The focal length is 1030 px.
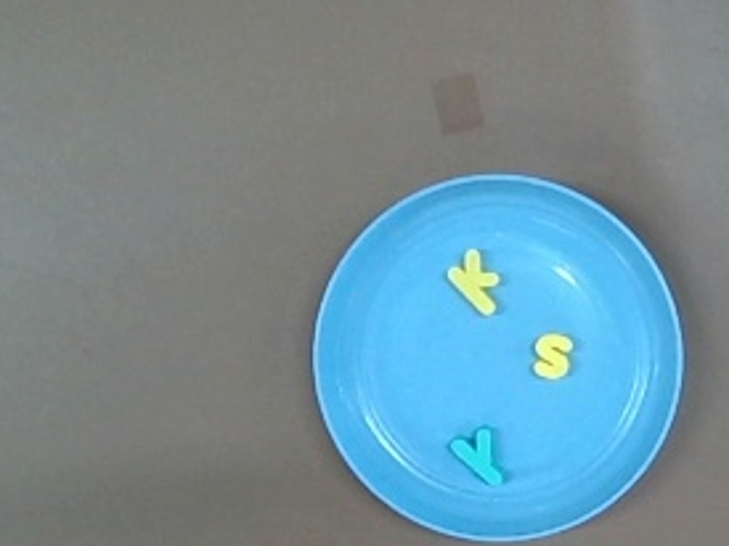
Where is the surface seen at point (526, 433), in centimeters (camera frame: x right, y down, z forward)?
(9.0, 8.9, 55.9)

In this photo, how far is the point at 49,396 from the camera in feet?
2.003

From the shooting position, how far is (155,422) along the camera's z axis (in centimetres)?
60.0

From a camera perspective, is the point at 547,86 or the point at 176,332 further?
the point at 176,332

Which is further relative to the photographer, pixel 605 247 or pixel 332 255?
pixel 332 255

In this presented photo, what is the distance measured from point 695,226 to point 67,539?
0.398 meters

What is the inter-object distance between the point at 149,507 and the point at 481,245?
0.242 meters

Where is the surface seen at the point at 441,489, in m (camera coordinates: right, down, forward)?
(0.043, 0.119, 0.562)

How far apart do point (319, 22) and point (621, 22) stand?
0.540ft

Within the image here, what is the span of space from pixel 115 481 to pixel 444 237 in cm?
23.5

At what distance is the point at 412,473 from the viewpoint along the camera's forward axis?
1.852ft

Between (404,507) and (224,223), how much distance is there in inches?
7.33

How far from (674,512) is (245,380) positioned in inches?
9.93

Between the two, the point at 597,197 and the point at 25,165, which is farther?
the point at 25,165

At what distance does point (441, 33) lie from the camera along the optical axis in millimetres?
569

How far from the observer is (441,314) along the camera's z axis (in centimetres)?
56.6

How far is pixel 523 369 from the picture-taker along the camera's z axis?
0.559 meters

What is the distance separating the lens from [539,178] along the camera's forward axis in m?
0.538

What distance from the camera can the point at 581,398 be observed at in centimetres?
55.3

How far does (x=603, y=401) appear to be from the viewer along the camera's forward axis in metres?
0.550

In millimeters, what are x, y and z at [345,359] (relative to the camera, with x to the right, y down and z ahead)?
(-9, 47, 565)
